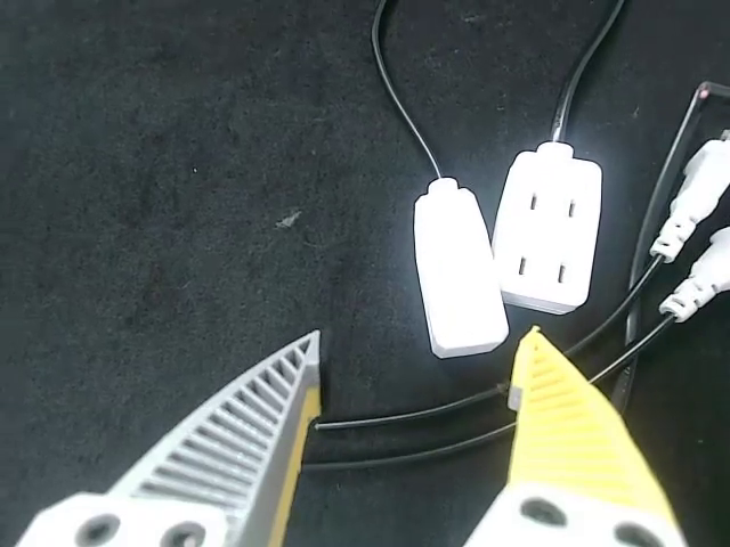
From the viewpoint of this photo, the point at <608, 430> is 4.0 inches away.
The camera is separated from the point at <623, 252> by 6.8 inches.
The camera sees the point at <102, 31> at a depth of 8.1 inches.
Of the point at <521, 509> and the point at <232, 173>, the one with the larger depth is the point at <232, 173>.
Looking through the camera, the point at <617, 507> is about 3.1 inches away.
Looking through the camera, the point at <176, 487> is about 3.2 inches away.
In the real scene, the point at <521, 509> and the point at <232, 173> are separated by 5.7 inches, point to point.
